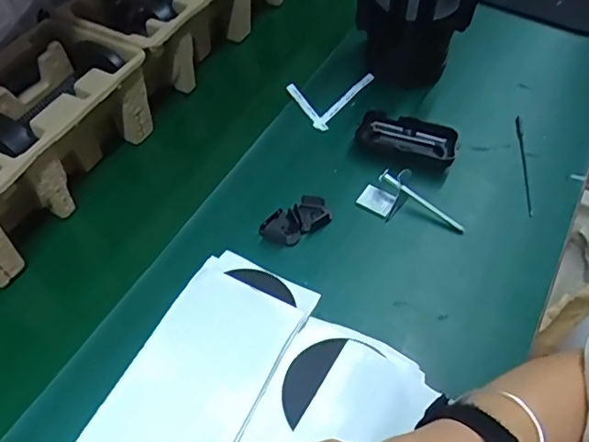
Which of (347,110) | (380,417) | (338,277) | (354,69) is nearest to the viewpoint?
(380,417)

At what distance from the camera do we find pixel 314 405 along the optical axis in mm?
415

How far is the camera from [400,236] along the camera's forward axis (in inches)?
21.41

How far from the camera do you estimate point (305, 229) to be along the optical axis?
0.537 m

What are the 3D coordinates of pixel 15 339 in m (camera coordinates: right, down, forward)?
(-0.295, 0.125, 0.559)

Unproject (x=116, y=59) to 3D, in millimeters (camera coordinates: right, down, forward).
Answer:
(-197, -179, 585)

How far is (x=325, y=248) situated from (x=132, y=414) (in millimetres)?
234

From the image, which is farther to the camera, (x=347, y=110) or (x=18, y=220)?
(x=347, y=110)

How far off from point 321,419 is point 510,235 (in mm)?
273

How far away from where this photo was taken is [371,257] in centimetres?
53.1

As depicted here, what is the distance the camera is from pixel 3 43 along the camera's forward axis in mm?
590

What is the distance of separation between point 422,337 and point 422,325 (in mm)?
11

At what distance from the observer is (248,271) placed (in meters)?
0.494

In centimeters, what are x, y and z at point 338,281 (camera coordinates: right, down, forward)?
(4.3, 5.9, 51.6)

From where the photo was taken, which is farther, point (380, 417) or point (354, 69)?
point (354, 69)

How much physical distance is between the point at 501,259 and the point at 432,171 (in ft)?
0.412

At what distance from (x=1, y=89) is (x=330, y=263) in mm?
378

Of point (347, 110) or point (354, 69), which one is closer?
point (347, 110)

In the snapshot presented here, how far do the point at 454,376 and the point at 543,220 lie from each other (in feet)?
0.629

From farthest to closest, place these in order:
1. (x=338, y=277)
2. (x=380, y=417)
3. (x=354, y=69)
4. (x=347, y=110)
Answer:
(x=354, y=69)
(x=347, y=110)
(x=338, y=277)
(x=380, y=417)

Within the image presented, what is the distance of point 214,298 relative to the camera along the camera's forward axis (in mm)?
466

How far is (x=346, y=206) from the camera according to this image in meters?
0.557

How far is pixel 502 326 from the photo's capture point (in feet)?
1.561
